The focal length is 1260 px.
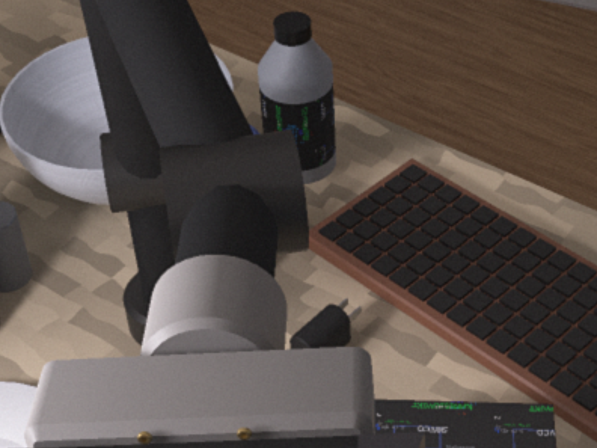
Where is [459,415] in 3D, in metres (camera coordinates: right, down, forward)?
(0.099, 0.119, 0.780)

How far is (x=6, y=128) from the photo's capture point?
40.78 inches

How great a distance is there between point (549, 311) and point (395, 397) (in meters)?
0.132

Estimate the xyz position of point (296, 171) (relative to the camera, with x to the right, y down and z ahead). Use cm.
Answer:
(-0.1, -2.2, 53.4)

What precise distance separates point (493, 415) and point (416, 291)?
0.590 ft

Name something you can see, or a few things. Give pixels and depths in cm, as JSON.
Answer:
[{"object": "bottle", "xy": [299, 94], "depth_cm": 100.1}, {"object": "cylinder", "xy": [2, 246], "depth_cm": 95.6}]

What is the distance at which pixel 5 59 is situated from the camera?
4.013ft

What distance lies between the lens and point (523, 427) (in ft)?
2.529

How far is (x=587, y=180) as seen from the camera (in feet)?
7.048

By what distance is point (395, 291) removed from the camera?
947 millimetres

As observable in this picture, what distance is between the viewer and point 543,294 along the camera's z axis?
93.3 cm

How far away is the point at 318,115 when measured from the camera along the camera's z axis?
1.023m

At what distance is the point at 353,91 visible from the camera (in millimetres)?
2368
